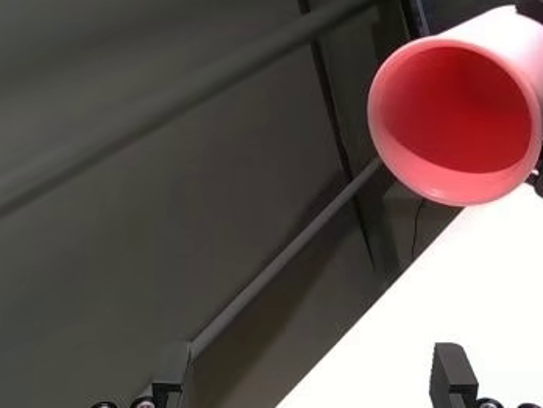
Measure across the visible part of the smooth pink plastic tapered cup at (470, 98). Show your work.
Actual size ≈ 6.6 cm
Opposite edges: (444, 31), (508, 192)
Size in the image = √((508 − 444)² + (192 − 31)²) = 173 px
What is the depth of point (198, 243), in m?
1.176
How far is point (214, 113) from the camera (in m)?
1.201
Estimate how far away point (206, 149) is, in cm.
118.6
